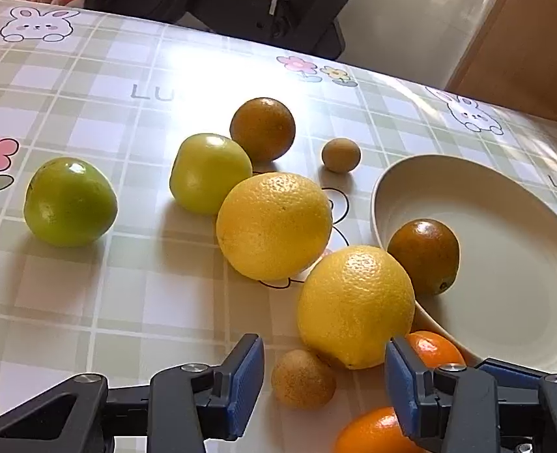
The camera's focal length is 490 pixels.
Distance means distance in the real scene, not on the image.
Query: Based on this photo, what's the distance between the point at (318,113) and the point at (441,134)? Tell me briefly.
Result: Around 12.8 centimetres, point to point.
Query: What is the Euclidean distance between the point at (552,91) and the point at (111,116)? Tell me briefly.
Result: Looks like 62.3 centimetres.
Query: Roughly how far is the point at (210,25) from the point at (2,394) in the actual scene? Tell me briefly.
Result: Estimated: 114.2 centimetres.
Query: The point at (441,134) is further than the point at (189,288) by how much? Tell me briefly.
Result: Roughly 19.4 centimetres.
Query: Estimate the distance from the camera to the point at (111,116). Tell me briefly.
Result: Roughly 32.5 centimetres from the viewpoint.
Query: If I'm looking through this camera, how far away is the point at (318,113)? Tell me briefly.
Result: Depth: 40.4 centimetres.
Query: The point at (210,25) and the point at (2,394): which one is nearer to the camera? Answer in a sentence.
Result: The point at (2,394) is closer to the camera.
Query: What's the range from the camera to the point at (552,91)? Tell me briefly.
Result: Maybe 63.1 centimetres.
